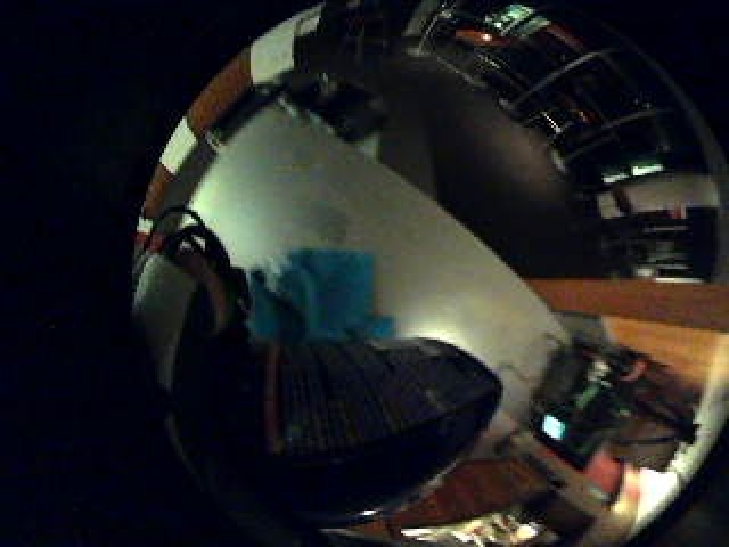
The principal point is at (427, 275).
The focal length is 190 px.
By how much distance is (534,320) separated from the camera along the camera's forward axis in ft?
1.640

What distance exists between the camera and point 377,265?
39.4 centimetres

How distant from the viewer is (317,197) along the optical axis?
370 millimetres

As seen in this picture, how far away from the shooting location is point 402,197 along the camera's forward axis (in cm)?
42.0

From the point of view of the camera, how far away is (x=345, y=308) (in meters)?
0.350

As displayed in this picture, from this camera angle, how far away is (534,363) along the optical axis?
0.499 meters

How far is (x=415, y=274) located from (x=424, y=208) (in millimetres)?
162

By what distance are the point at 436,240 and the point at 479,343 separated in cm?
27.8

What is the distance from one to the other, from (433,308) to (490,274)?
0.174 m

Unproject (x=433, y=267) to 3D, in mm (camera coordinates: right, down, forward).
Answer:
(15, -19, 428)

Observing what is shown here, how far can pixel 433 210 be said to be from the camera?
439mm

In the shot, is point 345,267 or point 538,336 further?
point 538,336

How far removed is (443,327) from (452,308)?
0.157 feet

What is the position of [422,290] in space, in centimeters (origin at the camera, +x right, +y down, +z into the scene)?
(-1.1, 3.3, 41.7)

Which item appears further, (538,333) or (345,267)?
(538,333)

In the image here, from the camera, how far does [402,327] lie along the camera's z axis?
39.9 centimetres

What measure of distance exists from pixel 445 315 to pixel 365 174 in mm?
394

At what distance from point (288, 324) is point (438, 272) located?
1.149 ft

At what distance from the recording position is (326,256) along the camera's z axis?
1.169 feet

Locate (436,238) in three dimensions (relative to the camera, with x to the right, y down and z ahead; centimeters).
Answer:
(2.0, -8.9, 43.5)

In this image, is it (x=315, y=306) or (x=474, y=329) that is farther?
(x=474, y=329)
